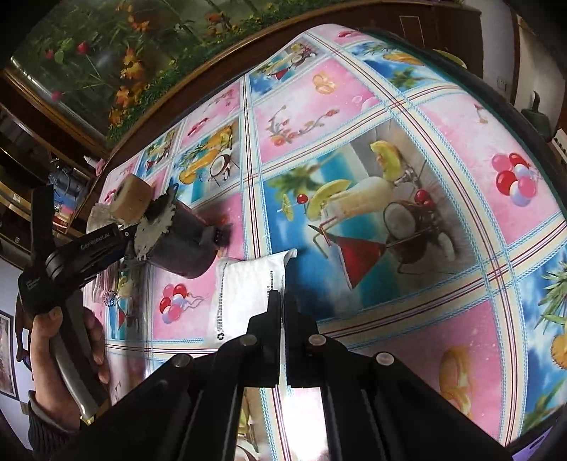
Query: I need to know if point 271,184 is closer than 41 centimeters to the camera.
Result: yes
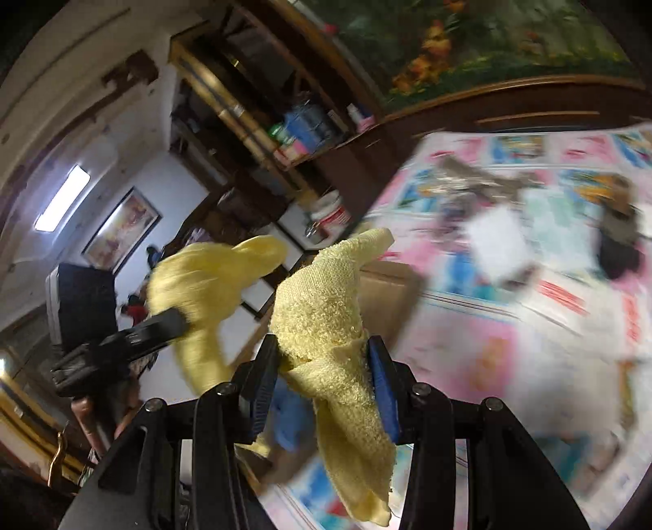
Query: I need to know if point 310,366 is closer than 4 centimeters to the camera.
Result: no
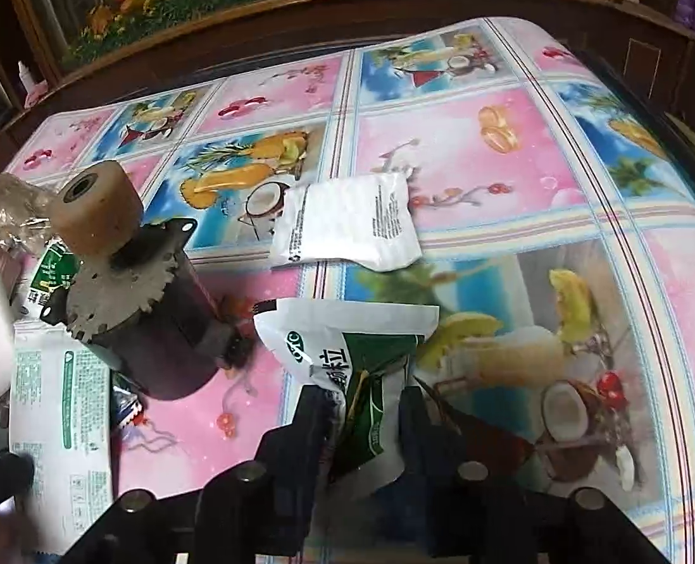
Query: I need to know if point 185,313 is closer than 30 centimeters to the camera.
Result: yes
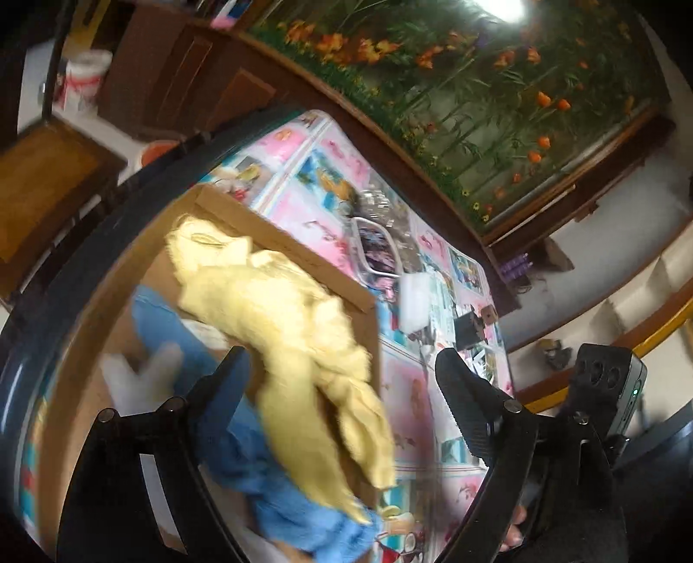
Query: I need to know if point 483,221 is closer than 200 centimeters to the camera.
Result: yes
